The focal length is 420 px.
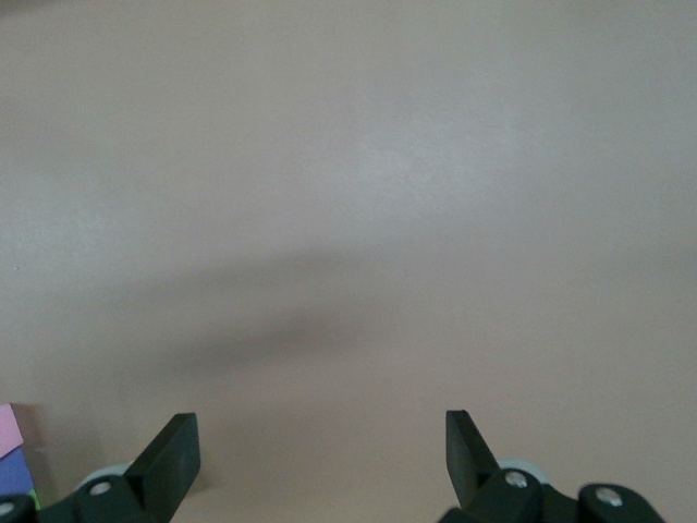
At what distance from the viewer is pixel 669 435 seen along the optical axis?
57.9cm

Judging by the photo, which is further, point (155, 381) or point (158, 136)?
point (155, 381)

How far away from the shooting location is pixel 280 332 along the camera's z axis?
22.38 inches

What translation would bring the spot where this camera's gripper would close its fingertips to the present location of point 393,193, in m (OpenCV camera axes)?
(0.066, -0.150, 0.381)

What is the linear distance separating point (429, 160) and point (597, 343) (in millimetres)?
335

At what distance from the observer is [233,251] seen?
0.556 m

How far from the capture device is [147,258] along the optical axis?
21.98 inches

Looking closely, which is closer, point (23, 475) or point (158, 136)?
point (158, 136)

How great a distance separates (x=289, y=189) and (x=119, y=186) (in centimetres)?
22.3

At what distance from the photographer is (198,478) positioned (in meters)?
0.595

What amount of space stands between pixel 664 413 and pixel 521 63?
0.510 metres

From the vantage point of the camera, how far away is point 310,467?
591 millimetres

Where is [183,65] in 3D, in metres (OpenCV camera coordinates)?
(-0.212, -0.250, 0.529)

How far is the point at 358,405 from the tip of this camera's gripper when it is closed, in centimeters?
43.8

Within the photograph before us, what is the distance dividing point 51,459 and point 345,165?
58.4 centimetres

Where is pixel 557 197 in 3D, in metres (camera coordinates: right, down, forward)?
(0.267, -0.085, 0.543)

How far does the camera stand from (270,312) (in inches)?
22.25

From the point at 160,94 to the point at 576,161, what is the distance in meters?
0.539

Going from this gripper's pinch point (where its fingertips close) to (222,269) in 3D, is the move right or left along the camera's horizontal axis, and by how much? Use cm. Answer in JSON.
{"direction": "left", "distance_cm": 16.0}

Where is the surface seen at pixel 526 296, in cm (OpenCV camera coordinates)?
(23.3, 4.5, 55.9)

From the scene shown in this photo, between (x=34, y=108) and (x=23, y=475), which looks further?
(x=23, y=475)

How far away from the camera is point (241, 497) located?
1.961 feet

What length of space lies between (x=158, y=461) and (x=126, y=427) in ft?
1.851

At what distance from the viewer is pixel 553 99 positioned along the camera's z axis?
52.9cm

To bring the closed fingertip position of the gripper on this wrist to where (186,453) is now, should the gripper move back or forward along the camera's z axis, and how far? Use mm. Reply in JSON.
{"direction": "back", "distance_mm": 23}
